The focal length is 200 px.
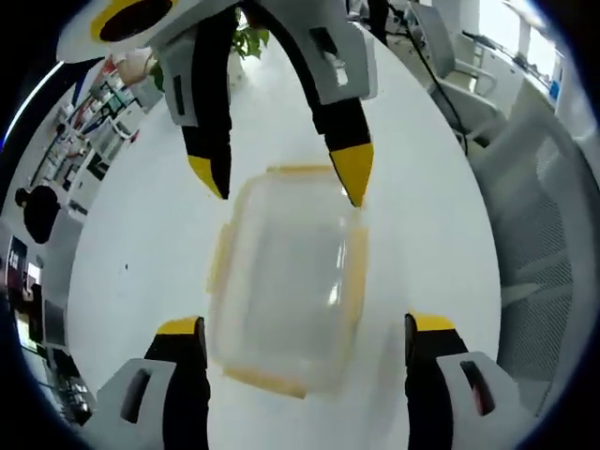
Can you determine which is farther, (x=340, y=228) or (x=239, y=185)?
(x=239, y=185)

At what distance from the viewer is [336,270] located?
199 millimetres

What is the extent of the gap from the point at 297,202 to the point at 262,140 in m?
0.15

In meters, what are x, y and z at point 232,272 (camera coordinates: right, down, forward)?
(-0.085, 0.055, 0.218)

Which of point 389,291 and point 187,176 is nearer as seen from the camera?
point 389,291

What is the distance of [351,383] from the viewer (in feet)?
0.48

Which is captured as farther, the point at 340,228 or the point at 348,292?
the point at 340,228

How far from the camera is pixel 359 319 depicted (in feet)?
0.57

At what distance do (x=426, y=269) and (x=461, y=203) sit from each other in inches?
4.26

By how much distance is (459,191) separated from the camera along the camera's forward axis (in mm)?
207

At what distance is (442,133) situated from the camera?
25.4 centimetres

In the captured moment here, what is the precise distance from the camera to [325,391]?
14.6 centimetres

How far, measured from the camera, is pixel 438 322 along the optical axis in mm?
78

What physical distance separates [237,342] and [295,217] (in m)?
0.16

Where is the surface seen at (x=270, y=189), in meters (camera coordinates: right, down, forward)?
(-0.046, -0.047, 0.259)

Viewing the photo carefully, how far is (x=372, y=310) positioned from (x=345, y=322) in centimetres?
2.9

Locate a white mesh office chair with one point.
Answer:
[539,234]

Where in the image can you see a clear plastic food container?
[286,281]

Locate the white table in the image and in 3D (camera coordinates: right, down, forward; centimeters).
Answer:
(412, 187), at (13.5, -4.7, 22.2)

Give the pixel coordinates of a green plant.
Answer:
[248,42]

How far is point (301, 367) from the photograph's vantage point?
16.1 cm
